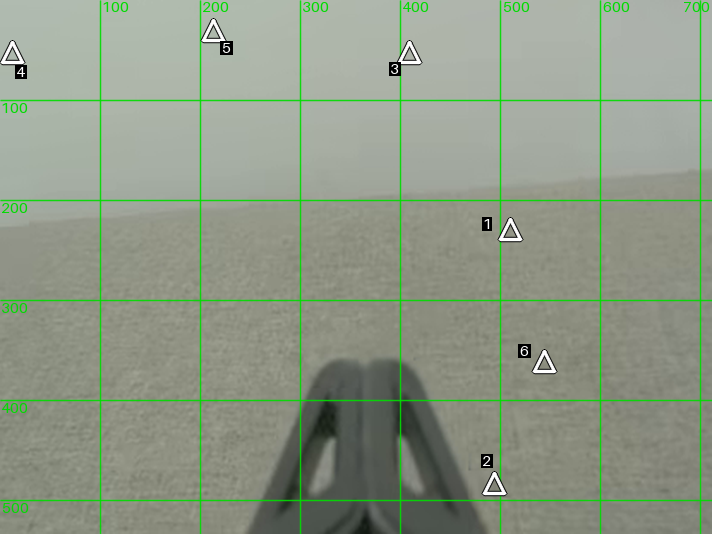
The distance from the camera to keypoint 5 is sixty-five centimetres.
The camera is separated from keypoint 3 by sixty-four centimetres.
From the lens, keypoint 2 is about twenty-eight centimetres away.
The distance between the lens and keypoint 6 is thirty-three centimetres.
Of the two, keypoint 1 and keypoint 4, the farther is keypoint 4.
